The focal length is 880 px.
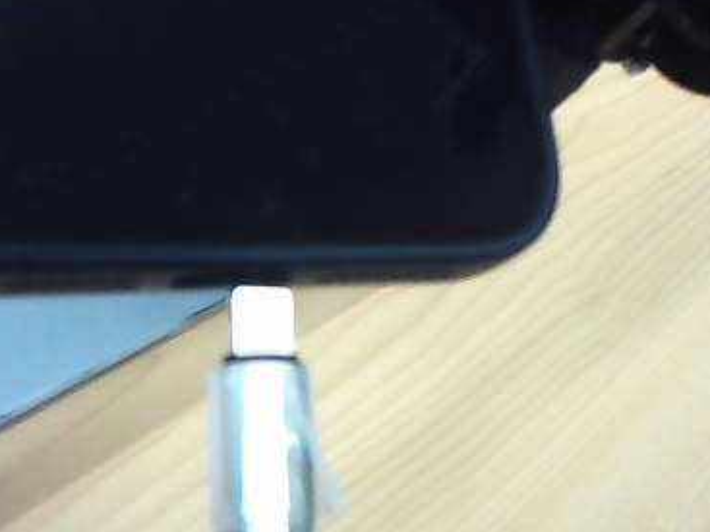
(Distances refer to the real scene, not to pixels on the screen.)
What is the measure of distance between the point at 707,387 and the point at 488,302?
0.345 feet

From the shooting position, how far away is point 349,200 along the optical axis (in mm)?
89

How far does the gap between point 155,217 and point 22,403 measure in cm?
12.7

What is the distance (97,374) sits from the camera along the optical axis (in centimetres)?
21.3

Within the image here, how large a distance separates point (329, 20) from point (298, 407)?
42 mm

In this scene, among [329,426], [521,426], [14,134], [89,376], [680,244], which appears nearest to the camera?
[14,134]

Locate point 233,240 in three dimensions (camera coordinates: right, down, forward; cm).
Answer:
(-1.2, -0.2, 8.3)

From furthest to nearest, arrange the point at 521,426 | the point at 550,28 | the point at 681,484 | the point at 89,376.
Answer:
the point at 681,484 → the point at 521,426 → the point at 89,376 → the point at 550,28

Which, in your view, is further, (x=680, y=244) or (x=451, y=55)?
(x=680, y=244)

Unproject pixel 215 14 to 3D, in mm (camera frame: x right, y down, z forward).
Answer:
(-14, -26, 91)

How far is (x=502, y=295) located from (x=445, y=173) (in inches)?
8.76

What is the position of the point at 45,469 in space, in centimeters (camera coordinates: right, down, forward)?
(-7.1, 4.7, 20.5)

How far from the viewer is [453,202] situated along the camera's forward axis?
94mm

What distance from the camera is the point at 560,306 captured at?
32.4 cm

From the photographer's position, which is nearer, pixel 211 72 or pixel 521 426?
pixel 211 72

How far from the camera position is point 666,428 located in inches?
12.63

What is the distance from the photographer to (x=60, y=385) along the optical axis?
19.8 centimetres

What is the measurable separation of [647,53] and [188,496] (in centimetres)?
14.7

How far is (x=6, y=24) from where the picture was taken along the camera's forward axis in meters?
0.082

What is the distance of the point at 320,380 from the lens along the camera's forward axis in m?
0.255

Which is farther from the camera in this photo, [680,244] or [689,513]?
[680,244]

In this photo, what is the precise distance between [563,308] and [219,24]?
0.255 metres

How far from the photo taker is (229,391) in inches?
3.53
